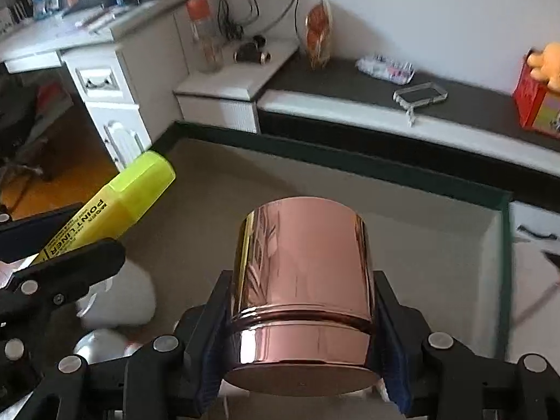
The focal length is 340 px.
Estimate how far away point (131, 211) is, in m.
0.132
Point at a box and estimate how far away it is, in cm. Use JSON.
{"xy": [503, 259], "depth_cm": 18.1}
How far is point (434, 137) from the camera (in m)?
0.812
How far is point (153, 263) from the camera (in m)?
0.240
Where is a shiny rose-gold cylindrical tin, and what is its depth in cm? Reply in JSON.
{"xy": [301, 301], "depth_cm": 8.3}
